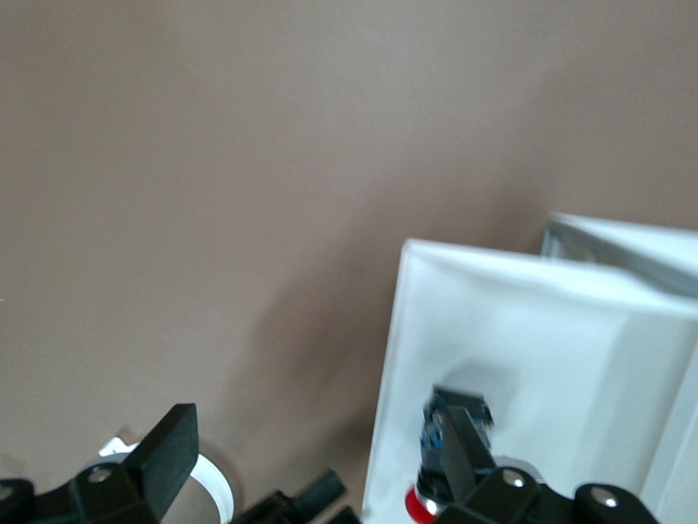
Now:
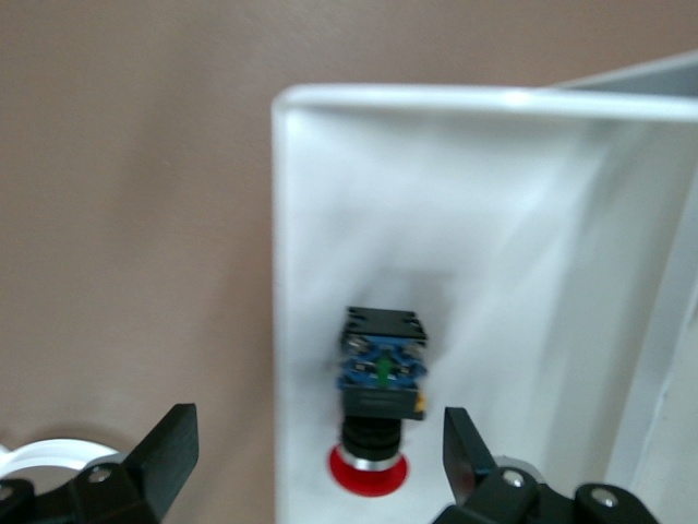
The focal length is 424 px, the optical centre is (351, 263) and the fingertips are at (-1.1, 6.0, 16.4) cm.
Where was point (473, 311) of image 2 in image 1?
[529, 402]
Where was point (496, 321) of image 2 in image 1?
[547, 410]
